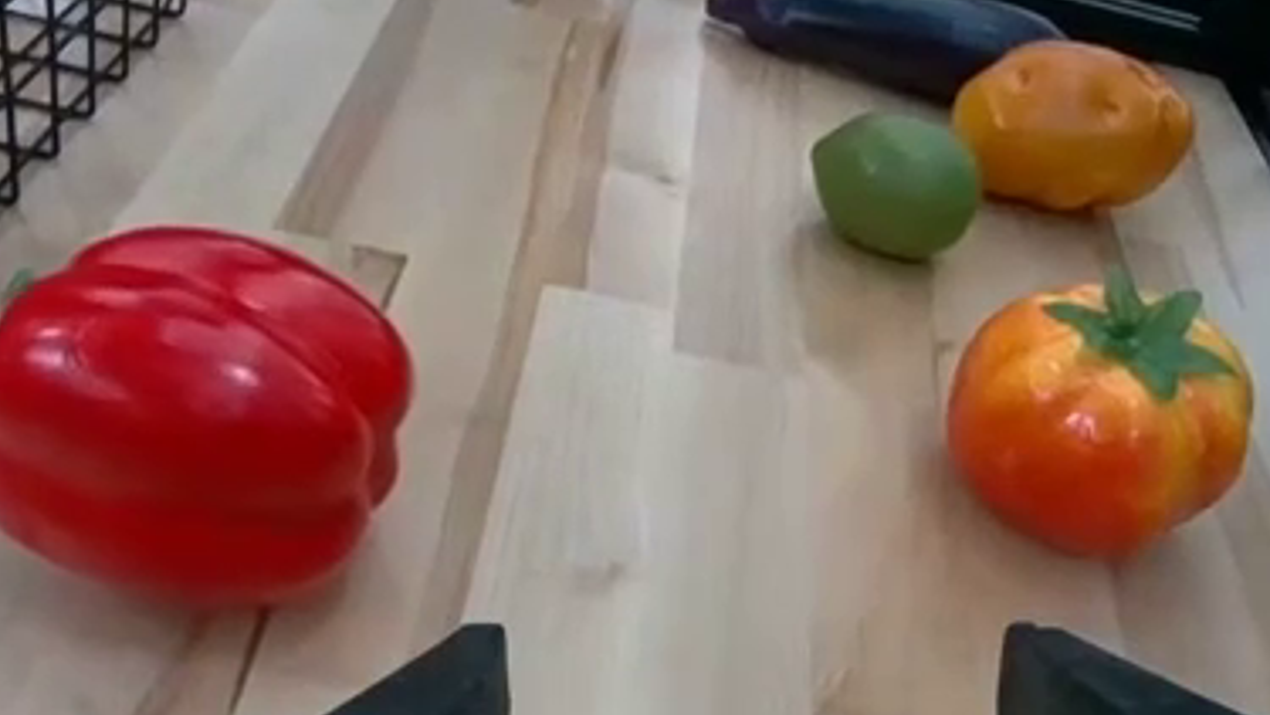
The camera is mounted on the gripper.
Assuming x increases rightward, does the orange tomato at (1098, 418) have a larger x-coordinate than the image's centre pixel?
Yes.
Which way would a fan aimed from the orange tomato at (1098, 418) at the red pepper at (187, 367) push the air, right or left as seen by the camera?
Left.
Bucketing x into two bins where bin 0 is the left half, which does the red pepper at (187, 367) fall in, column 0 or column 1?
Column 0.
